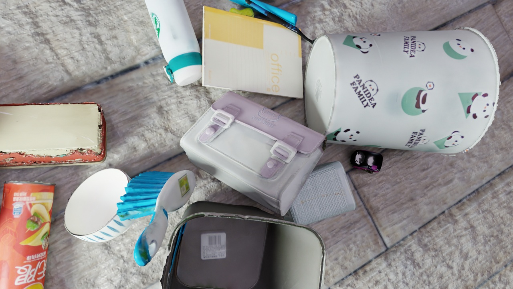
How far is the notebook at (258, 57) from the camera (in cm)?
67.8
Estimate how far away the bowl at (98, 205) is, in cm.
57.8
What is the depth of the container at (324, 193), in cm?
65.7
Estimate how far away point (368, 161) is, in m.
0.685
